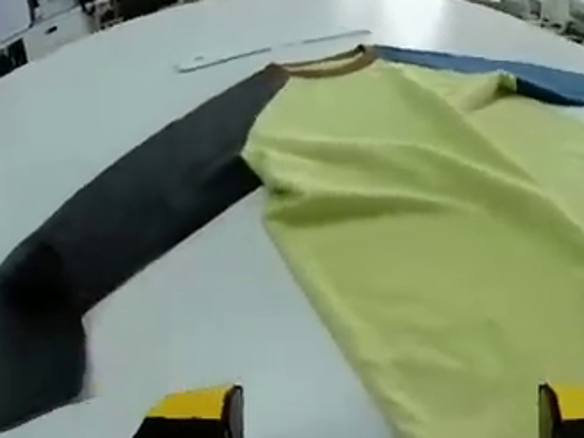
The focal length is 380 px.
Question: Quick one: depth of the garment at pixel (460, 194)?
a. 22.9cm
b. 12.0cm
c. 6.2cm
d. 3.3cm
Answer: a. 22.9cm

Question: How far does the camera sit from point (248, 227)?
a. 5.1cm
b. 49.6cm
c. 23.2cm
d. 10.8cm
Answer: c. 23.2cm

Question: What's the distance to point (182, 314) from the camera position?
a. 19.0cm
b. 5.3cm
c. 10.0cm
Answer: a. 19.0cm

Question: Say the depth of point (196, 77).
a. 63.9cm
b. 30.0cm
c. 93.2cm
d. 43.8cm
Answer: d. 43.8cm

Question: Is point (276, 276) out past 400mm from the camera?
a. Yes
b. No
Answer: b. No

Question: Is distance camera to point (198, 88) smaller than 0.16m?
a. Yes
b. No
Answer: b. No

